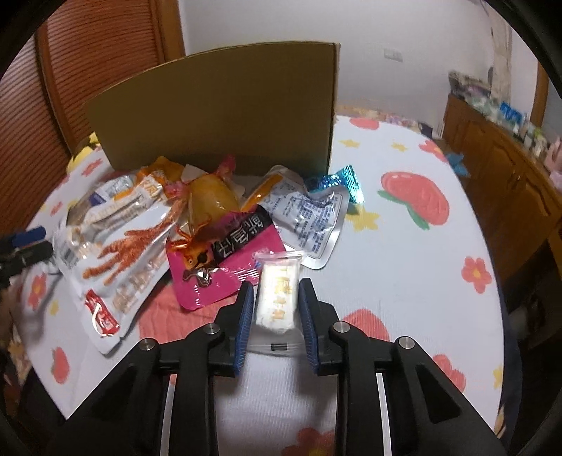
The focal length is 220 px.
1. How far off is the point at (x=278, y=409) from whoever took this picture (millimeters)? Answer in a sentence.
The point at (x=278, y=409) appears at a camera distance of 84 mm.
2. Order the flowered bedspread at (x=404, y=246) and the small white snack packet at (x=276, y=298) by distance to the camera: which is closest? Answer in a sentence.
Of the flowered bedspread at (x=404, y=246) and the small white snack packet at (x=276, y=298), the lower depth value goes to the small white snack packet.
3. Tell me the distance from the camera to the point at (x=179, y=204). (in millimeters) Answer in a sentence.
Along the camera's viewing axis, the point at (x=179, y=204) is 158 mm out.
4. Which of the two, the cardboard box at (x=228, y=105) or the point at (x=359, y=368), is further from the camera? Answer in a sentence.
Comparing how far the cardboard box at (x=228, y=105) and the point at (x=359, y=368) are from the camera, the farther is the cardboard box at (x=228, y=105).
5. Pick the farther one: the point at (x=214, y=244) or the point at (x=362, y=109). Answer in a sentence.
Looking at the point at (x=214, y=244) and the point at (x=362, y=109), the one further back is the point at (x=362, y=109).
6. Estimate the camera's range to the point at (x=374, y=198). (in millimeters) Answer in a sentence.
Judging by eye, the point at (x=374, y=198) is 174 mm from the camera.
